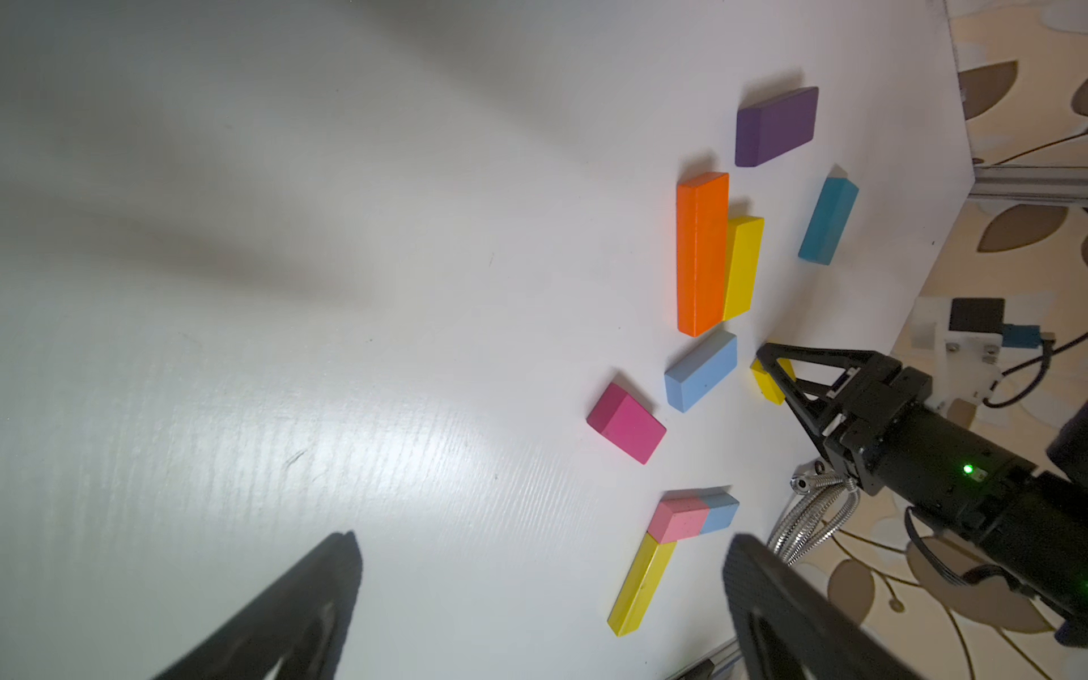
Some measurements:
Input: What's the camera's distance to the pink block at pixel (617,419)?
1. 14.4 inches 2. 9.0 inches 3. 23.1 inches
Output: 2.
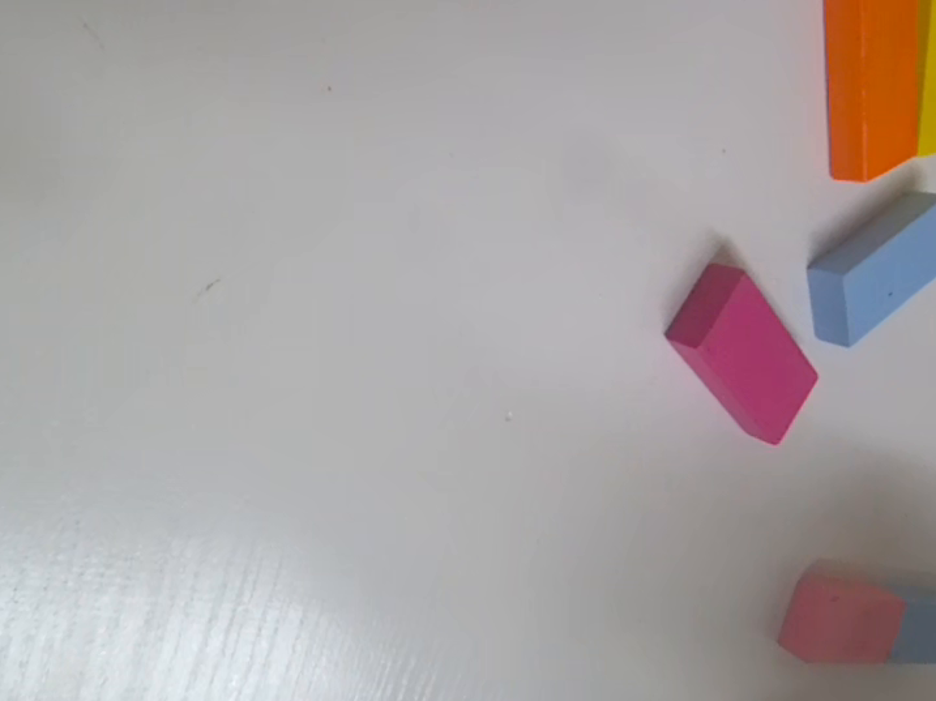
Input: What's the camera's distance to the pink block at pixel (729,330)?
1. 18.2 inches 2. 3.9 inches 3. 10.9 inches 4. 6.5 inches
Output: 3.
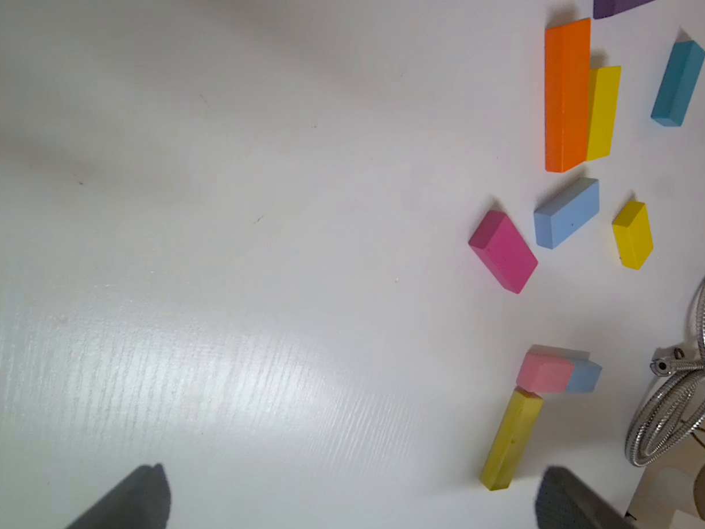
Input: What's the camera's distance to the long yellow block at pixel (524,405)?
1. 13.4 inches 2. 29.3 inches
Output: 1.
